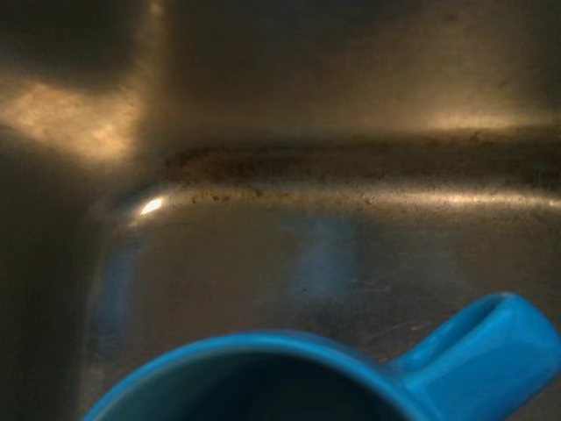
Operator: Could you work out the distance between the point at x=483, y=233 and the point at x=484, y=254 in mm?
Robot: About 8 mm
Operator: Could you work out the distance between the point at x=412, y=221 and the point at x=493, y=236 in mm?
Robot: About 30 mm
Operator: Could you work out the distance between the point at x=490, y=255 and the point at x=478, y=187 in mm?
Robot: About 26 mm
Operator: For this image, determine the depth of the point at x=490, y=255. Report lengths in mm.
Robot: About 196 mm
